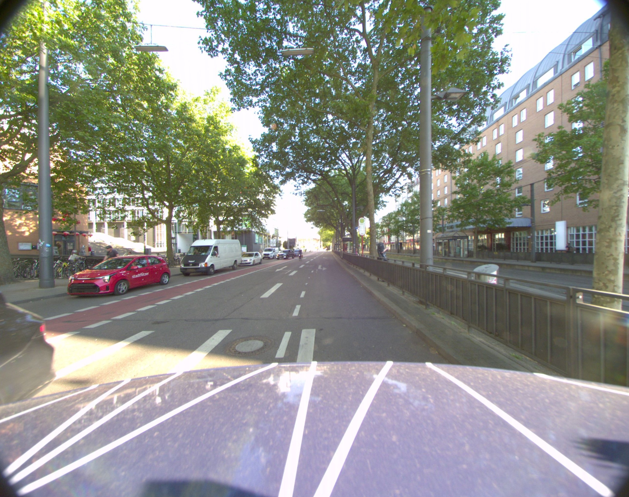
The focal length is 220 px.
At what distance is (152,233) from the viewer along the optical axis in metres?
61.5

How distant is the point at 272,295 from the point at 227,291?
2414 mm

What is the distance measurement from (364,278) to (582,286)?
900cm

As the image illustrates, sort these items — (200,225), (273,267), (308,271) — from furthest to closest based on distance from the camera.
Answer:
(200,225), (273,267), (308,271)

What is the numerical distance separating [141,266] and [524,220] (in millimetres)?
43296

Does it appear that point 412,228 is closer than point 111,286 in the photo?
No

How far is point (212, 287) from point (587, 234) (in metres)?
45.4

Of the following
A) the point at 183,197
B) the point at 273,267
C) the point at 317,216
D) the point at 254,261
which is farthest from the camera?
the point at 317,216

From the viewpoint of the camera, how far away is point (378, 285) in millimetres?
8728

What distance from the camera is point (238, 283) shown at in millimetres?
11278

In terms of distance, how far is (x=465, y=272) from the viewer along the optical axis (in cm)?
1453

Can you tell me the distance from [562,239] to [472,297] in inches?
1445

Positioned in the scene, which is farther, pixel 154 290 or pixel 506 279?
pixel 506 279

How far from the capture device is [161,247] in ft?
202

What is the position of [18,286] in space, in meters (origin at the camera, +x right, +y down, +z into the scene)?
(-13.97, 1.78, 10.46)

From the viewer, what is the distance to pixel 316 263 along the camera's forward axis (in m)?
23.9

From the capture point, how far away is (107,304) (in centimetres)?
749

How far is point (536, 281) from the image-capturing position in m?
10.5

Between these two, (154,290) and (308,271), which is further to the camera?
(308,271)

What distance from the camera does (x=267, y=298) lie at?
7.71 meters

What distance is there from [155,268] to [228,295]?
4587 mm

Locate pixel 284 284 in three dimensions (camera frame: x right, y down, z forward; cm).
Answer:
(-142, 171, 1057)

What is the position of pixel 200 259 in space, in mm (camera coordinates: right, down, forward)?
(-7333, 692, 14320)
